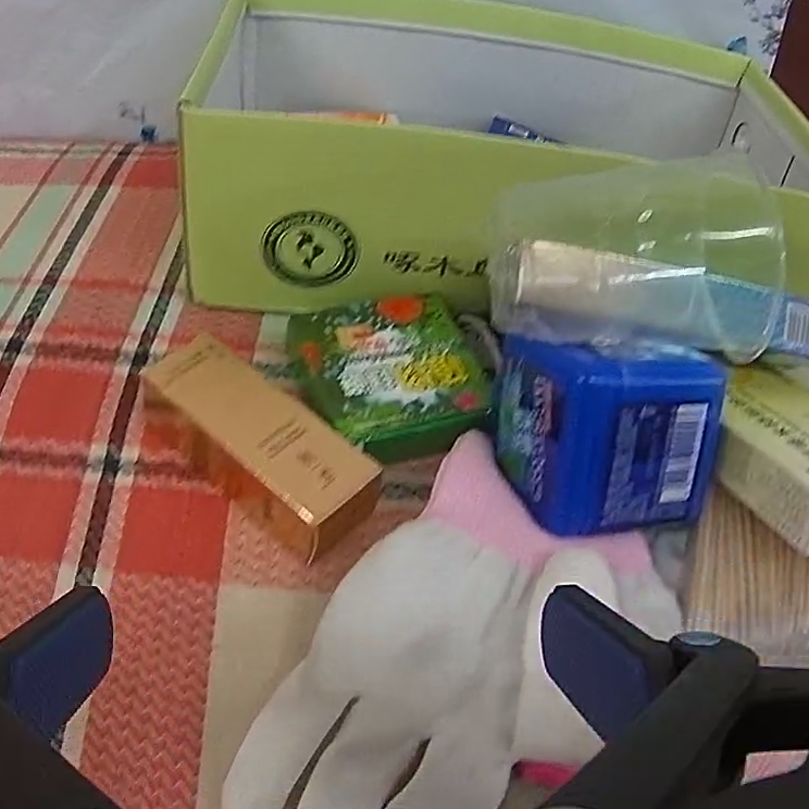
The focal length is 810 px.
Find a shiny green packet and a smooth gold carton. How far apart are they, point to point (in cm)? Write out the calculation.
Shiny green packet: pixel (391, 372), depth ~ 27.7 cm
Smooth gold carton: pixel (272, 448), depth ~ 24.5 cm
Offset in the image plane ~ 4.6 cm
Depth offset = 27.7 - 24.5 = 3.2 cm
Straight-line distance = sqrt(offset in the image plane**2 + depth offset**2) = sqrt(4.6**2 + 3.2**2) = 5.6 cm
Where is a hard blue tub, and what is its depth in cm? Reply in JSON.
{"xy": [609, 437], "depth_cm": 21.8}
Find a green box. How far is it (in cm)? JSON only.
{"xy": [424, 231], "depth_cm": 28.4}
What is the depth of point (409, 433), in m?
0.262
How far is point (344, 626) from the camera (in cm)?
20.5
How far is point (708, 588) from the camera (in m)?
0.214
